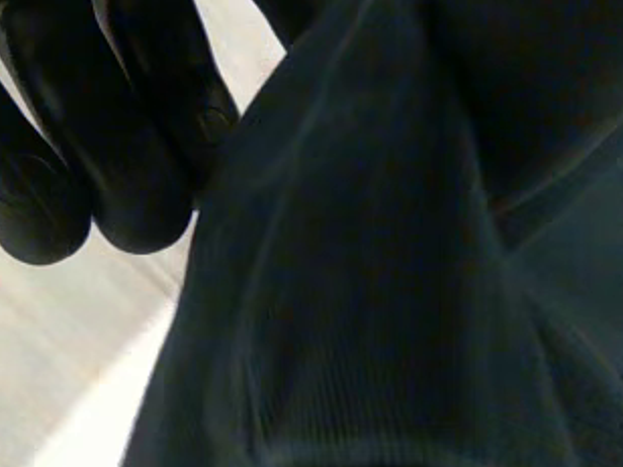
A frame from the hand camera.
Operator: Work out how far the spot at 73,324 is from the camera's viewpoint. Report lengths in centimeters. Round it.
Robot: 67 cm
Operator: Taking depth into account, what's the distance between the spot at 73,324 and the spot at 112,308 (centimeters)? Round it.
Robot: 4 cm
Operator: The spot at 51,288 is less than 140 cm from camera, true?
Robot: Yes
